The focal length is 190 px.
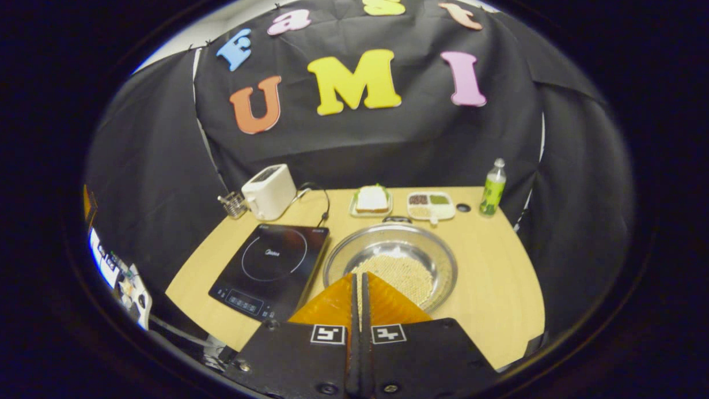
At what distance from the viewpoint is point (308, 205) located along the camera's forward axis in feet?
2.44

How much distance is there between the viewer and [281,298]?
0.33 meters

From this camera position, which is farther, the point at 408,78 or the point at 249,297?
the point at 408,78

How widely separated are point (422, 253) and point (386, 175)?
526 mm

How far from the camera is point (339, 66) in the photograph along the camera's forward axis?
0.59 meters

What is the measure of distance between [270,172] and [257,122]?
0.33m

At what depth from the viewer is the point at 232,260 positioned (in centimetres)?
42.7

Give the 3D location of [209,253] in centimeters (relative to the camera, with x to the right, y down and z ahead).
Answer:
(-56.0, 23.4, 52.5)

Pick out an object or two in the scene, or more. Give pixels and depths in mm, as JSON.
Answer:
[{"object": "pot", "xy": [390, 262], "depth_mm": 431}, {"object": "cooktop", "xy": [272, 267], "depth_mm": 407}]

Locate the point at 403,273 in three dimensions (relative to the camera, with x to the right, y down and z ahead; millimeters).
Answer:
(114, 194, 392)

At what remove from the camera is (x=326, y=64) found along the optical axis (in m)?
0.59

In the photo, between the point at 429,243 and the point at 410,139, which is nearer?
the point at 429,243

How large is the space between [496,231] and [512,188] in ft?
1.70

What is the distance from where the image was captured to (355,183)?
0.91 meters

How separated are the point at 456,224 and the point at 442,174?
38.3 cm

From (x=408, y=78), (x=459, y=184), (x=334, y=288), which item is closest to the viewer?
(x=334, y=288)

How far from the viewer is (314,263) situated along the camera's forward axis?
0.41 meters

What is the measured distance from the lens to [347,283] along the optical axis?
118 mm
